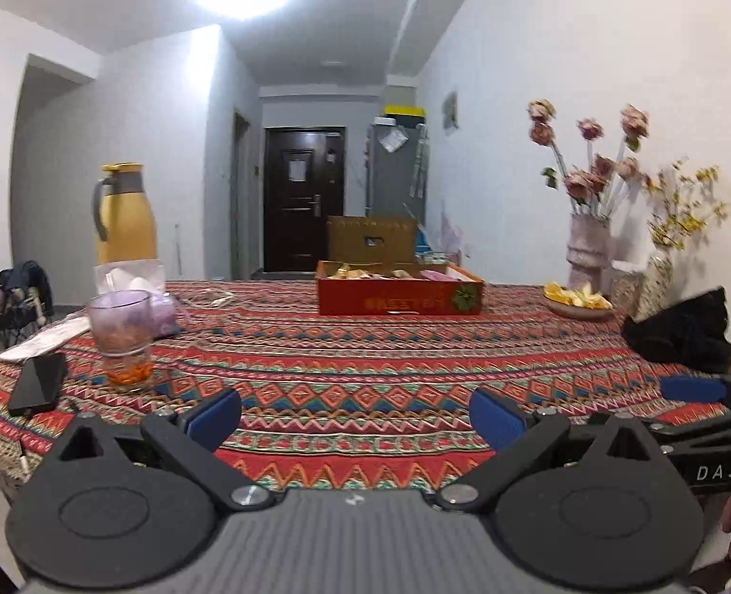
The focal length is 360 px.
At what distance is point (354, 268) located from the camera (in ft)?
2.90

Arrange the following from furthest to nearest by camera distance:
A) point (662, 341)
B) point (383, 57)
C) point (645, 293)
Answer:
1. point (383, 57)
2. point (645, 293)
3. point (662, 341)

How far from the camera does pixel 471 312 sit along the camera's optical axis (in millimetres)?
701

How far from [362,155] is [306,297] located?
4558mm

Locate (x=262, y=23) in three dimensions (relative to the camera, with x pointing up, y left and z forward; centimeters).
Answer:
(258.8, 94.8, 254.3)

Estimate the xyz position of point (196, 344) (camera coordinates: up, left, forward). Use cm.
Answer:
(-7.1, 25.2, 49.2)

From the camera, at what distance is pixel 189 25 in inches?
89.29

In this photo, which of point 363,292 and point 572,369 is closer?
point 572,369

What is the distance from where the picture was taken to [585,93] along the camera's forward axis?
0.92m

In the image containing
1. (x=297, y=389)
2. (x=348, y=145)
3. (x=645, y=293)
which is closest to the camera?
(x=297, y=389)

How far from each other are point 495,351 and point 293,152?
4936mm

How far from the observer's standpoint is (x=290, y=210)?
4.97m

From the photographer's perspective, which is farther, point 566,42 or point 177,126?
point 177,126

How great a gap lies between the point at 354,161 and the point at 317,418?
5.00 m

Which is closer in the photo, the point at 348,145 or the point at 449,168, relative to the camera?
the point at 449,168

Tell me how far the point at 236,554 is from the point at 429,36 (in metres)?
3.46

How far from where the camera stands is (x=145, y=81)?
2401 mm

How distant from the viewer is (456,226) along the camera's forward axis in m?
2.48

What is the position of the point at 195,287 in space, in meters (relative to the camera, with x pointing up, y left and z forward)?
(0.025, 0.437, 0.852)

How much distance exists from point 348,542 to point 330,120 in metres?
5.34

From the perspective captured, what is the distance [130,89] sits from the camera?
2395mm

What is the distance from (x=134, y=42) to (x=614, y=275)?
4.06m

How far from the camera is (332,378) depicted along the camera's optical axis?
42.2 cm
